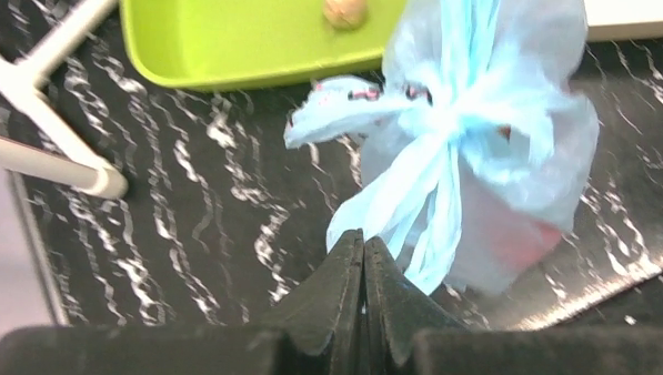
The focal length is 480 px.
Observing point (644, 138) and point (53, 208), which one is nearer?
point (644, 138)

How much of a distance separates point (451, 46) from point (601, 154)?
40.7 cm

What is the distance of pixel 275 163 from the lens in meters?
0.557

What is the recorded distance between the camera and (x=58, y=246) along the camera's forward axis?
598 millimetres

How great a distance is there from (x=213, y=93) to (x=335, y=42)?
0.159 m

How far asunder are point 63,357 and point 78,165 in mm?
539

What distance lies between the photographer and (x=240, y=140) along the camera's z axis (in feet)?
1.873

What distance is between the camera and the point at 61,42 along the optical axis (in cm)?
62.5

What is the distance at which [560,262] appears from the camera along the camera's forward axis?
1.550 feet

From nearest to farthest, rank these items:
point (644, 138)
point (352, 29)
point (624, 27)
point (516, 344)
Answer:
point (516, 344)
point (624, 27)
point (644, 138)
point (352, 29)

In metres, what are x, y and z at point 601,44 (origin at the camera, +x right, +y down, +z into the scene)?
(0.296, -0.156, 0.499)

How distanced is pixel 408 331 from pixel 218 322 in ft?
1.641

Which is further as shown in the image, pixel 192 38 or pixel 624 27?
pixel 192 38

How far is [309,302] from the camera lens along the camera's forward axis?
0.299 ft

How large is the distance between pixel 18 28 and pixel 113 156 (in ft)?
0.795

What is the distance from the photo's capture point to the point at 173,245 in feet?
1.859

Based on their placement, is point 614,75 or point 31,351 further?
point 614,75

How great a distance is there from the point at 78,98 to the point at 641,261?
2.226ft

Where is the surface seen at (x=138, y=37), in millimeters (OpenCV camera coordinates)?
(-210, -165, 540)

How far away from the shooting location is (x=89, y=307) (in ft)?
1.892

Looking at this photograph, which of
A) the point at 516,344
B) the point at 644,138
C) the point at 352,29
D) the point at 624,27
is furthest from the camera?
the point at 352,29

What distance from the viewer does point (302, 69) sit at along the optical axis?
1.575 feet

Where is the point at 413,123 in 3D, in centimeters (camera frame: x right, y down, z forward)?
(2.7, -2.1, 15.5)
